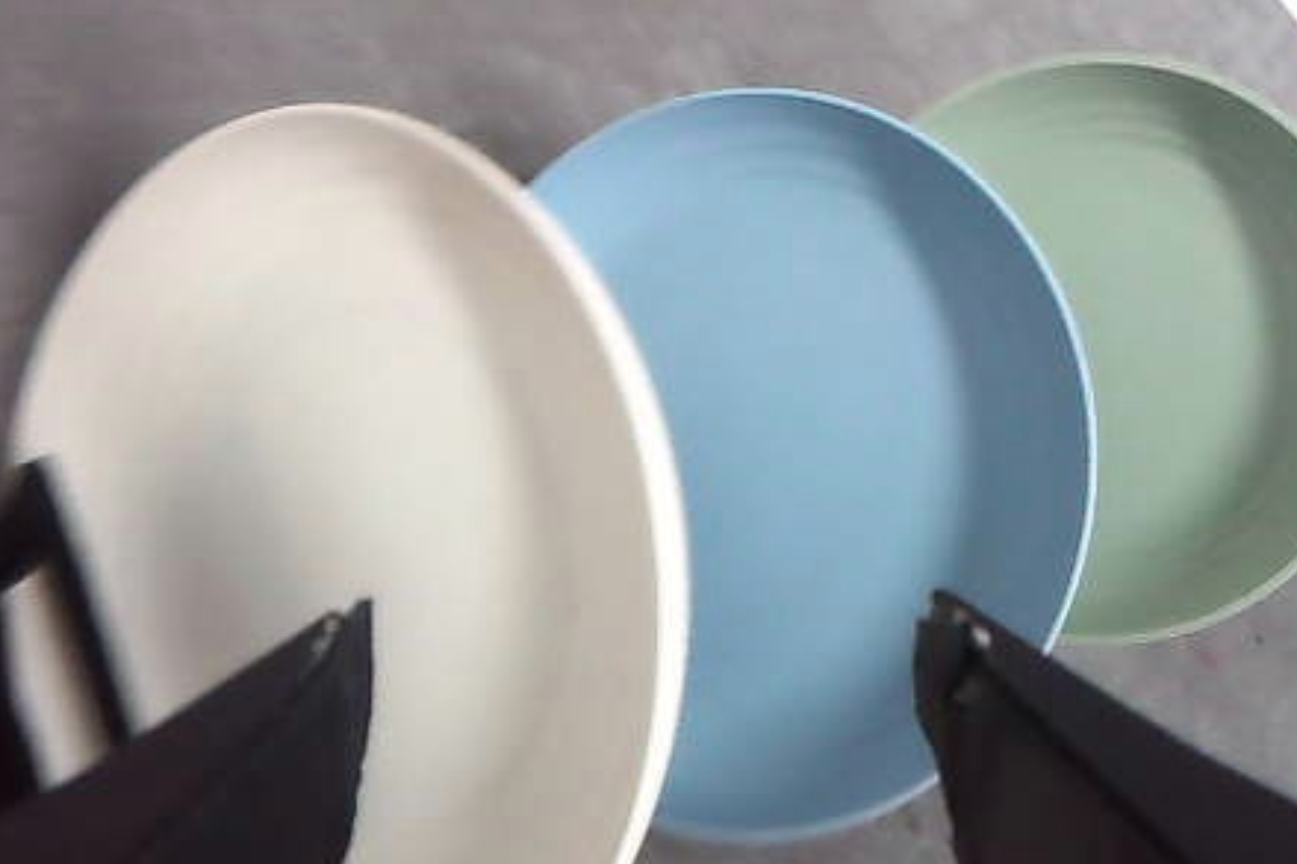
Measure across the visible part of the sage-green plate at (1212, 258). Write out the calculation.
Real size ≈ 18.0 cm
Edge pixels: (1112, 58), (1265, 590)
Apparent size = sqrt((1265 - 1112)^2 + (590 - 58)^2) = 554 px
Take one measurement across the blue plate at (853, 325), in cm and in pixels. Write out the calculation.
Real size ≈ 18.6 cm
Edge pixels: (773, 92), (911, 795)
Apparent size = sqrt((911 - 773)^2 + (795 - 92)^2) = 716 px
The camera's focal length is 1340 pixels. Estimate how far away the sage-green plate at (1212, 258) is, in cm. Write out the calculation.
Distance = focal length * real size / apparent size = 1340 * 18.0 / 554 = 43.5 cm
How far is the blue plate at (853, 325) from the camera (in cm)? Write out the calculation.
Distance = focal length * real size / apparent size = 1340 * 18.6 / 716 = 34.8 cm
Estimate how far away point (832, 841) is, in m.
0.439
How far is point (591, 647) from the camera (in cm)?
25.7
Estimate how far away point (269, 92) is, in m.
0.495
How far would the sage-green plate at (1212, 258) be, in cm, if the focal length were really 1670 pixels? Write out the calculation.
Distance = focal length * real size / apparent size = 1670 * 18.0 / 554 = 54.3 cm
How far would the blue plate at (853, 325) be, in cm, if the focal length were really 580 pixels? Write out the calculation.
Distance = focal length * real size / apparent size = 580 * 18.6 / 716 = 15.1 cm
